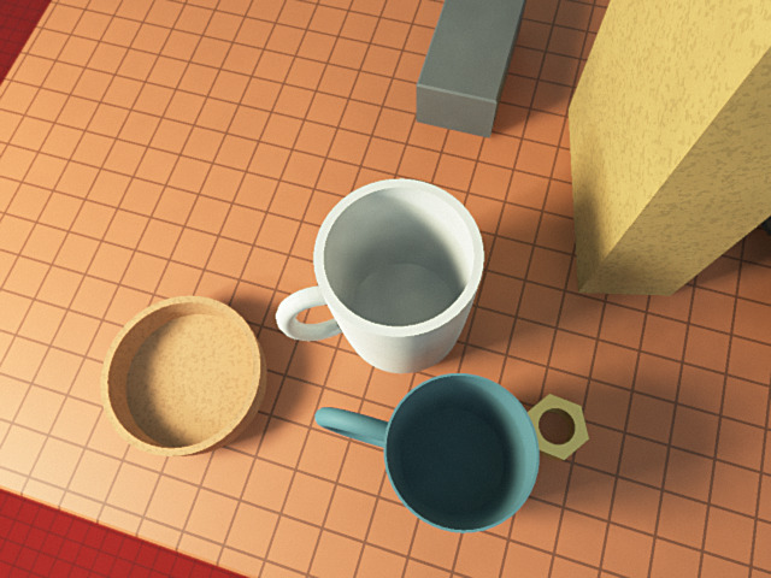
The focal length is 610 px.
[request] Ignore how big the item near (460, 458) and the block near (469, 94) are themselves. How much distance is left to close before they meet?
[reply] 18.5 cm
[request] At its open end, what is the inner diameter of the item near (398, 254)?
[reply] 7.2 cm
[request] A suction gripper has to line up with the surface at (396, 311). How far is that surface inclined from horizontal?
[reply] 0°
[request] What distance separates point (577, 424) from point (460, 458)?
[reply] 6.9 cm
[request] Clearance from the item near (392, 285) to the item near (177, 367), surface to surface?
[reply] 2.6 cm
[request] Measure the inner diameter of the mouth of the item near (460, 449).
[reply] 6.9 cm
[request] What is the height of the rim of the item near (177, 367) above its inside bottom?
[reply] 2.1 cm
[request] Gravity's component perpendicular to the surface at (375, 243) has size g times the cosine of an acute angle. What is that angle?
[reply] 88°
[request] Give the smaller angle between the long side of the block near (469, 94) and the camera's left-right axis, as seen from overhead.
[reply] 73°
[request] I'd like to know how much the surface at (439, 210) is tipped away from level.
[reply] 90°
